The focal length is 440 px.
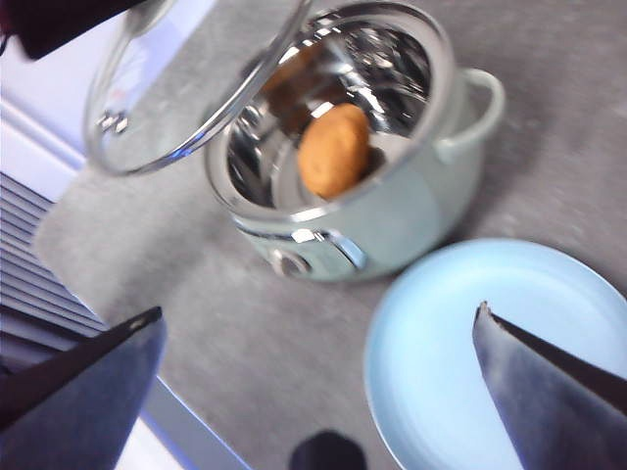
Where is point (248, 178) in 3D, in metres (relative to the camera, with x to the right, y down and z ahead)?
(-0.073, -0.055, 0.440)

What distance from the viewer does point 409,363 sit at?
0.371m

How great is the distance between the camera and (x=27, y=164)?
1349 millimetres

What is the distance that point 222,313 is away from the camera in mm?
496

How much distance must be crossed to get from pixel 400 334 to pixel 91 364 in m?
0.320

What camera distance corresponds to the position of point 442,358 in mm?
361

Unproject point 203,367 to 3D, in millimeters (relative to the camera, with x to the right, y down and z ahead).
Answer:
(-126, 143, 473)

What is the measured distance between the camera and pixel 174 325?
521mm

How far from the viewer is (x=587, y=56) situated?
439 millimetres

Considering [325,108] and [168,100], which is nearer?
[325,108]

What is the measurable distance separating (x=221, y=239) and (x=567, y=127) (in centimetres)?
39.5

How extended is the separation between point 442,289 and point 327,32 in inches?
10.64

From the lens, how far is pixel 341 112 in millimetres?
409

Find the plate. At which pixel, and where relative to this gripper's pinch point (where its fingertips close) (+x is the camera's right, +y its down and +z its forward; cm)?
[461,343], offset (11.4, 6.3, 22.7)

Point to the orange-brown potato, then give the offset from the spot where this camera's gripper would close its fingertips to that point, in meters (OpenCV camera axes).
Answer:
[333, 149], offset (0.011, -0.102, 0.261)

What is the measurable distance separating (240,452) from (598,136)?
1.417ft

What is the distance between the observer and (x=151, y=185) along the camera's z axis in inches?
26.80

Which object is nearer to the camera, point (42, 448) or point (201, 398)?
point (42, 448)

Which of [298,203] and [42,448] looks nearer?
[42,448]

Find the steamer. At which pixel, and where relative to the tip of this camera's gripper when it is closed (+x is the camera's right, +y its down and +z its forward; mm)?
(392, 211), offset (54, -42, 202)
